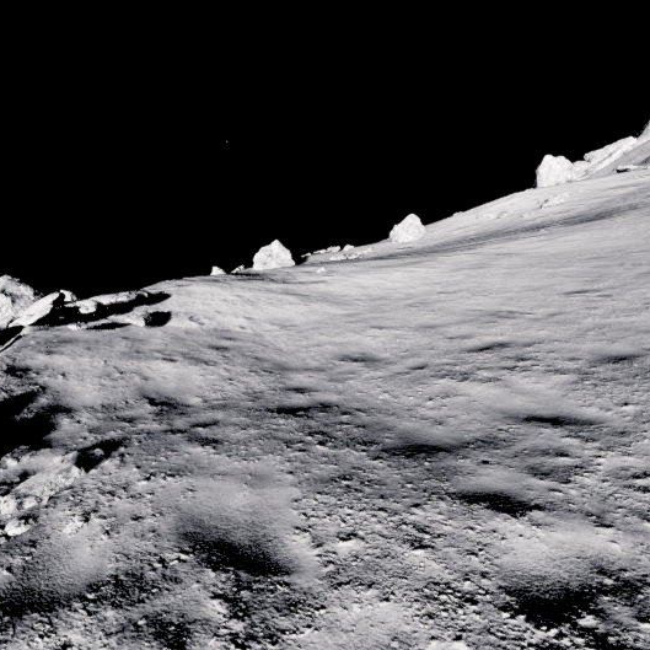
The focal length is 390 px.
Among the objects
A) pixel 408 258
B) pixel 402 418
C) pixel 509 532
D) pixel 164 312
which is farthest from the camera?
pixel 408 258

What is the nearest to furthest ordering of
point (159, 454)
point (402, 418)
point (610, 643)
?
point (610, 643), point (159, 454), point (402, 418)

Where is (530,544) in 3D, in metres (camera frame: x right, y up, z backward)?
(1.64, -1.78, -3.19)

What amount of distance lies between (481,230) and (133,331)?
30263 mm

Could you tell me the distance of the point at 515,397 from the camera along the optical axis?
5.92m

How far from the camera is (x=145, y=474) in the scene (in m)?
4.42

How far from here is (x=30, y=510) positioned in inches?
156

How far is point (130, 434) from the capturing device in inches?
221

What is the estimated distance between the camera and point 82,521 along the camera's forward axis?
12.2ft

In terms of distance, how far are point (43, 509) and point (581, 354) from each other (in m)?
8.22

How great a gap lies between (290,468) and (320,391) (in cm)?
278

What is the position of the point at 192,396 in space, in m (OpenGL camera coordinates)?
(-2.47, -1.34, -7.06)

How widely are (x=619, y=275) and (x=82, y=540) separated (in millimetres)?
13852

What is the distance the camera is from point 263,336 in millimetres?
11196

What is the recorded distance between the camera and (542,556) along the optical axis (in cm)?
308

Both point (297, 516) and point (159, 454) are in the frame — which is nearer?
point (297, 516)

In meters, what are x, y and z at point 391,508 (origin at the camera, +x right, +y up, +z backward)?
(0.62, -1.74, -3.67)

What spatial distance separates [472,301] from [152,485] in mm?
10291

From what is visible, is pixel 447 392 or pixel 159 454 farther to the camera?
pixel 447 392

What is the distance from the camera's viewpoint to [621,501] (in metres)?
3.67

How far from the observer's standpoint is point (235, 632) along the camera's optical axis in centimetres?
261

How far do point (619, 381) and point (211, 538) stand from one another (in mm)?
5885

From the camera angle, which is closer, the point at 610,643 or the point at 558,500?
the point at 610,643
